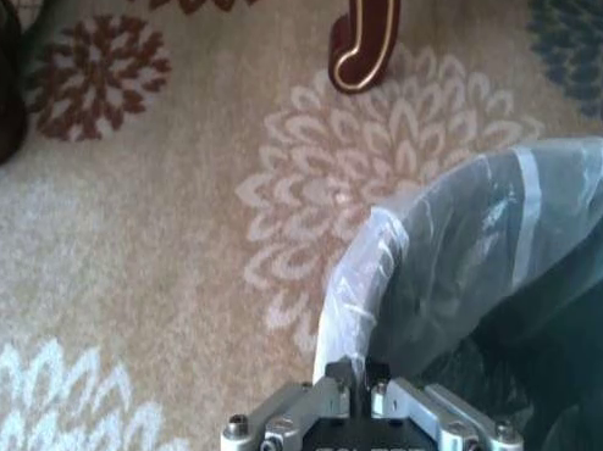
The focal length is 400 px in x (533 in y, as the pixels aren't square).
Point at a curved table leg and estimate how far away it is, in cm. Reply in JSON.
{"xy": [363, 18], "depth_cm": 57.5}
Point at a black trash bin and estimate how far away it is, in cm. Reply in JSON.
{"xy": [514, 262], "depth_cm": 24.8}
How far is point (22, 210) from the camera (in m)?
0.556
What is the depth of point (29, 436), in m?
0.440
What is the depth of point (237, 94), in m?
0.639
